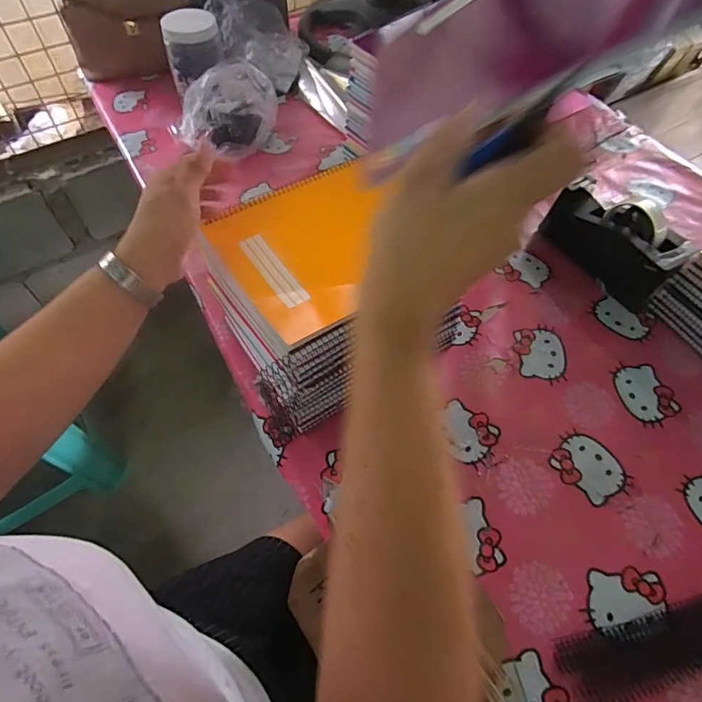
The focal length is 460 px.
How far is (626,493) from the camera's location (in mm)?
532

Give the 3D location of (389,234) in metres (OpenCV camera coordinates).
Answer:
(0.018, -0.056, 0.223)

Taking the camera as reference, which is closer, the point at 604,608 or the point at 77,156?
the point at 604,608

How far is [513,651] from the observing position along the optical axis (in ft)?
1.480

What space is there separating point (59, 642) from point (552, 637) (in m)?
0.438

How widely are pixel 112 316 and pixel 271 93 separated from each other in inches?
24.10

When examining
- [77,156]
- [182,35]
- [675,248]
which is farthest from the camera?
[77,156]

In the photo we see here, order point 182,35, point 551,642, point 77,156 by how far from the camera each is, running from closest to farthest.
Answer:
point 551,642 < point 182,35 < point 77,156

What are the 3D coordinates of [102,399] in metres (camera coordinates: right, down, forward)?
(-0.711, 0.139, 1.311)

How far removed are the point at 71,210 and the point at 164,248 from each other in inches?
38.93

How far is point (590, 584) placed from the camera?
483mm

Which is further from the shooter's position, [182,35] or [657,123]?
[657,123]

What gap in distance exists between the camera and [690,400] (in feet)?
1.950

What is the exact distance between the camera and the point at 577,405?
591 millimetres

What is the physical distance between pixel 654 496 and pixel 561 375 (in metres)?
0.172

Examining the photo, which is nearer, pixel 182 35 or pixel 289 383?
pixel 289 383

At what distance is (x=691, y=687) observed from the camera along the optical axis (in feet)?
1.425

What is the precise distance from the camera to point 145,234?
0.391 metres

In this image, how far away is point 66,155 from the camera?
112.4 centimetres

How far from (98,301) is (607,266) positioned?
65.8 centimetres

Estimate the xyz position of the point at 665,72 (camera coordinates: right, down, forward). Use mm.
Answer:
(907, -803, 1332)

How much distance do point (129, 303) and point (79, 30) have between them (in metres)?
0.838

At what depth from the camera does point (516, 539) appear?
504mm
